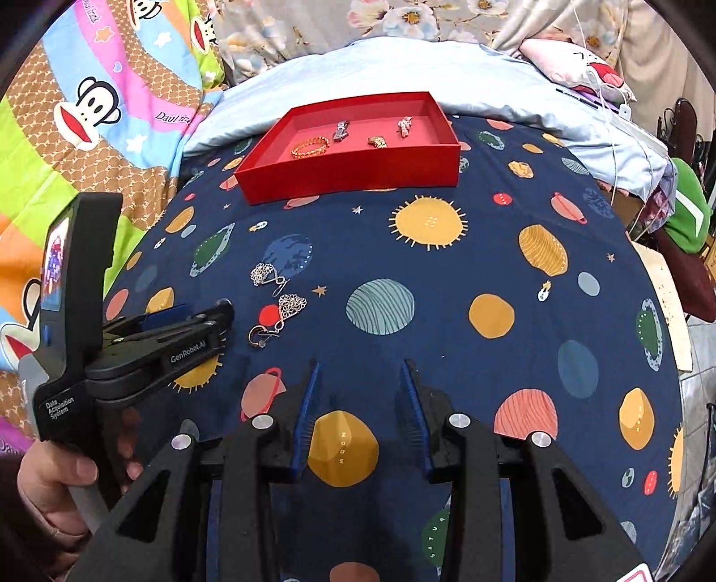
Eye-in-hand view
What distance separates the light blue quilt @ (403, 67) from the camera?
56.1 centimetres.
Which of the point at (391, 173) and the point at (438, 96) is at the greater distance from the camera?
The point at (438, 96).
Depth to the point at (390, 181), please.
26.8 centimetres.
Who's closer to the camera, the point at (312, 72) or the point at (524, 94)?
The point at (524, 94).
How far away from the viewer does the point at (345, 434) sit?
15.5 centimetres.
